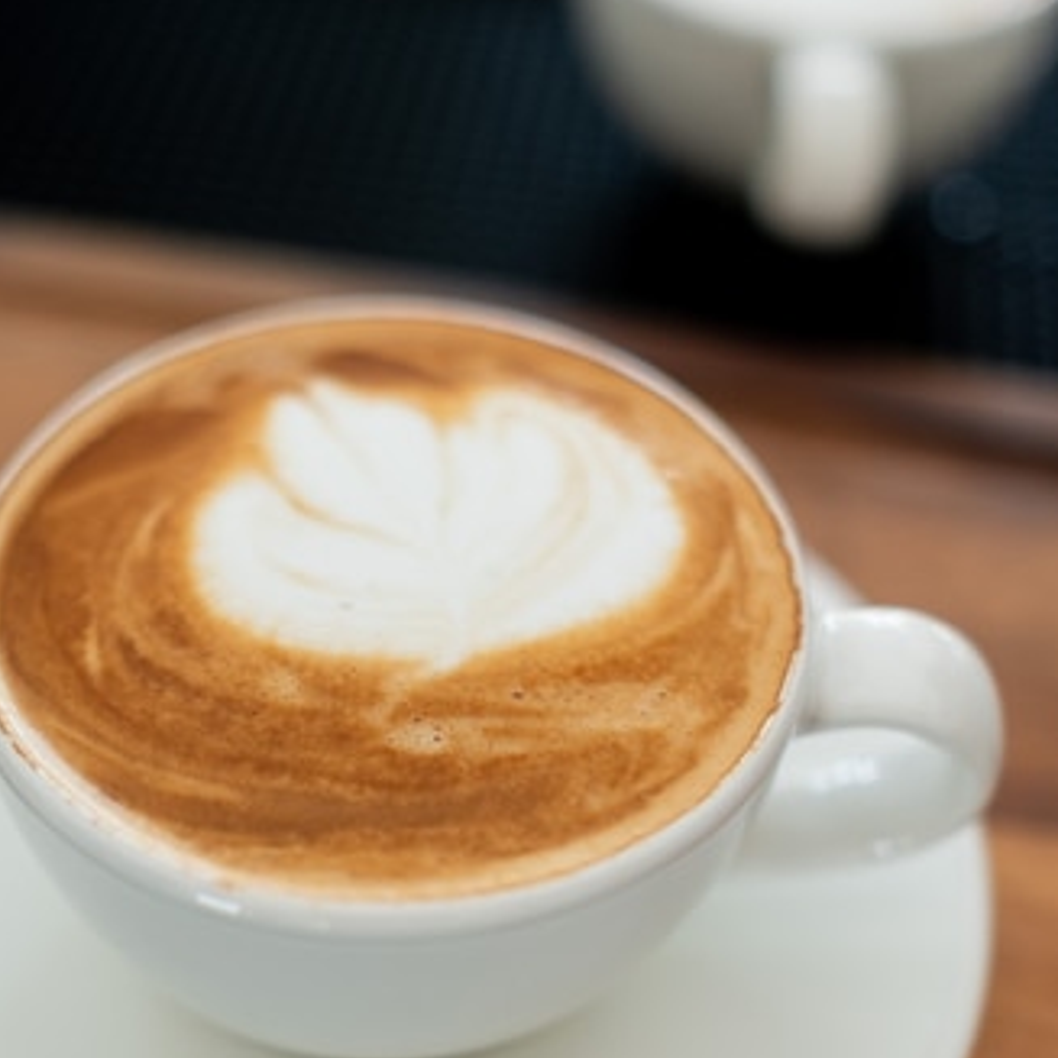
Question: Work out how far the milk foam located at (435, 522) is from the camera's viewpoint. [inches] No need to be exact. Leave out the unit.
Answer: 14

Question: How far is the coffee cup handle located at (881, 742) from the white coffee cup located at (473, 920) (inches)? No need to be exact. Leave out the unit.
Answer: 3

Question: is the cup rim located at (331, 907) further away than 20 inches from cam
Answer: No

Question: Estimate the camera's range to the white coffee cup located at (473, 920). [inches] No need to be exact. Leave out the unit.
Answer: 12

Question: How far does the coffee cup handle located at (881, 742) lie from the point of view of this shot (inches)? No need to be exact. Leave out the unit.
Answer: 14

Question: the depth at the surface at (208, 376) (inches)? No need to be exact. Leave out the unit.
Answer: 15

